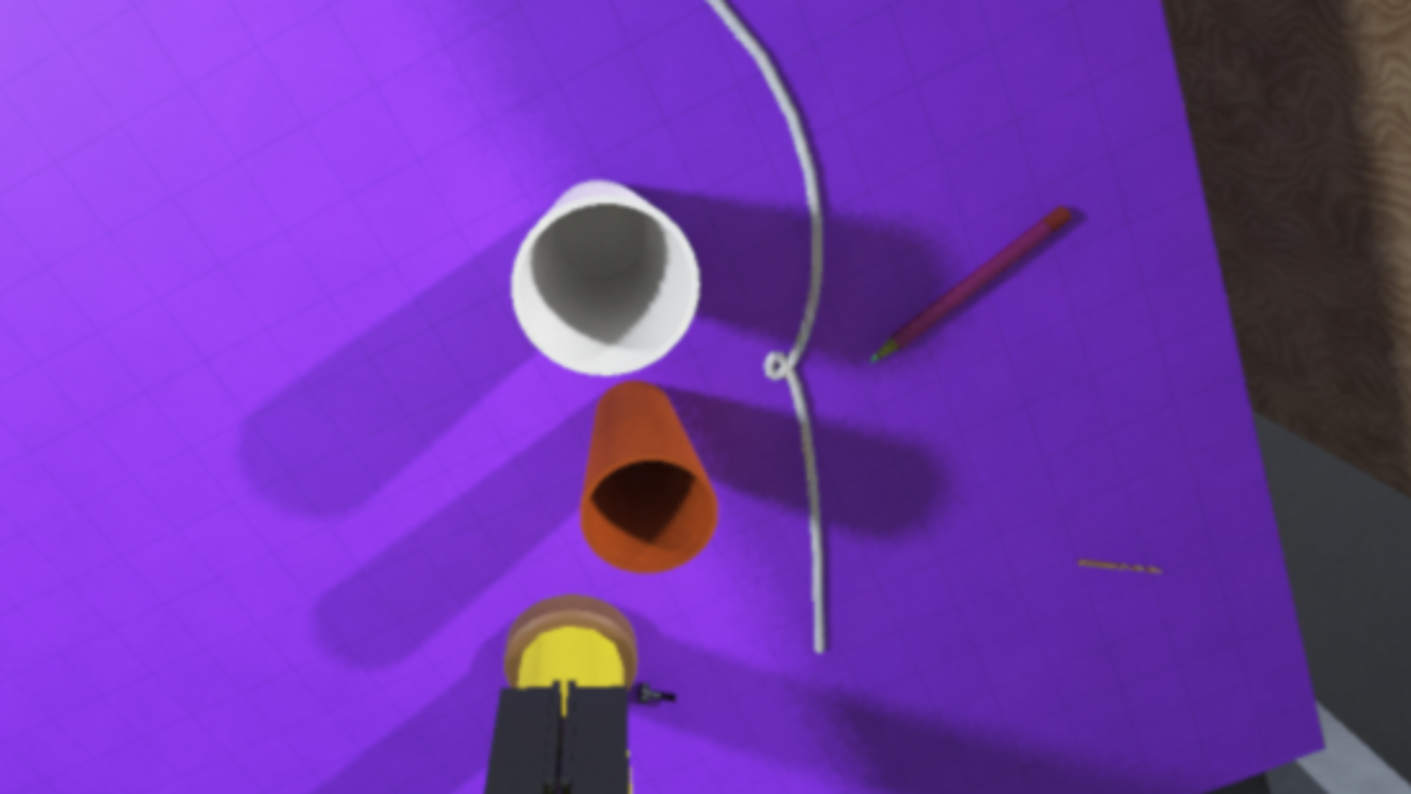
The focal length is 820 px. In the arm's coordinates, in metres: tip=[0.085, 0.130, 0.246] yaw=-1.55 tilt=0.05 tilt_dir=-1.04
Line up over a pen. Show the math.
Pen: pixel (975, 281)
Going straight down, the gripper lands at: (572, 247)
Error right in the image ~ 0.229 m
Error up in the image ~ -0.026 m
Image right, in the arm's axes = (cos(yaw), sin(yaw)) = (cos(-1.55), sin(-1.55)) = (0.021, -1.000)
Image up, in the arm's axes = (-sin(yaw), cos(yaw)) = (1.000, 0.021)
Move = error right * image right + error up * image up = 0.229 * (0.021, -1.000) + (-0.026) * (1.000, 0.021) = (-0.021, -0.230) m
Goal = tip + move = (0.085, 0.130) + (-0.021, -0.230) = (0.064, -0.100) m
Length of the move = sqrt((-0.021)**2 + (-0.230)**2) = 0.231 m
Lined up before the move (within 0.02 m)? 0.231 >= 0.02, so no
